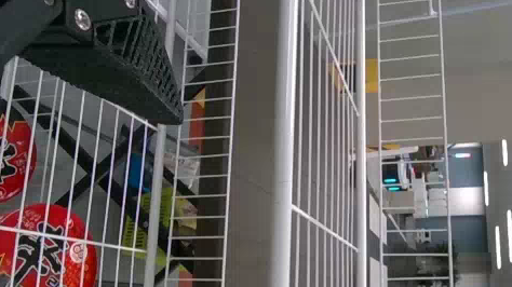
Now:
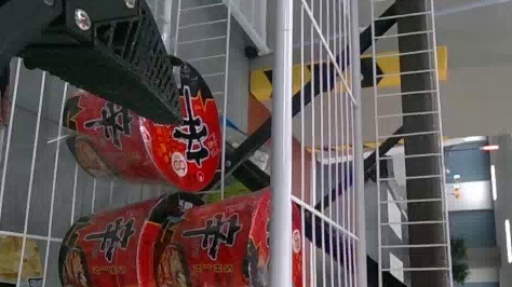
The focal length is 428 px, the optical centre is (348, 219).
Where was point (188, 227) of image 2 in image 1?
moved
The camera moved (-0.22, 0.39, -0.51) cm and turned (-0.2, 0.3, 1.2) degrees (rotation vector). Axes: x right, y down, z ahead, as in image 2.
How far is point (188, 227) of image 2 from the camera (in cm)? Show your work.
Same point in image 1: it moved, so can't triangulate
Estimated depth ≈ 38.1 cm
